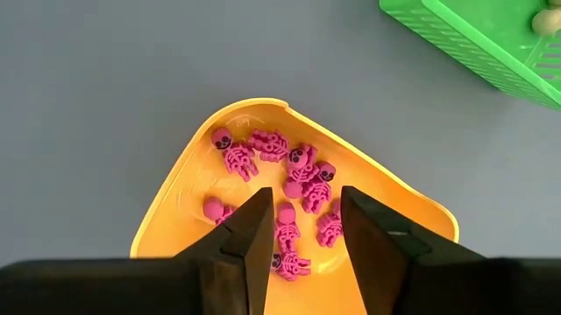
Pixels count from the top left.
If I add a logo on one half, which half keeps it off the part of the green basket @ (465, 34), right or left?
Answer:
left
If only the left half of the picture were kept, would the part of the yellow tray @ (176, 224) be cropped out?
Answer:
no
